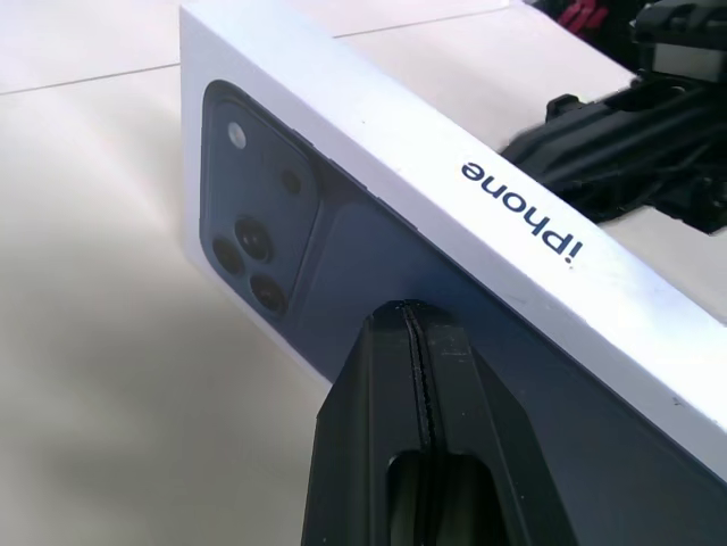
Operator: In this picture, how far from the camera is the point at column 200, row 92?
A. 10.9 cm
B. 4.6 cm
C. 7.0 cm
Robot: A
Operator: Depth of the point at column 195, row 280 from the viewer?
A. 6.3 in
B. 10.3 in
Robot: A
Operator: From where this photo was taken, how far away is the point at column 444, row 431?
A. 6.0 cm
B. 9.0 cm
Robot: A
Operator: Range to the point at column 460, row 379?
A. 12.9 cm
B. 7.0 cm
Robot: B
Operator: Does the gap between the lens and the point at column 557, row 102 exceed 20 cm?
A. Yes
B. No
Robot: B
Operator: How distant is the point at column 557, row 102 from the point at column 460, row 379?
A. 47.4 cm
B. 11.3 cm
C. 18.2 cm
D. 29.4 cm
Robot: B
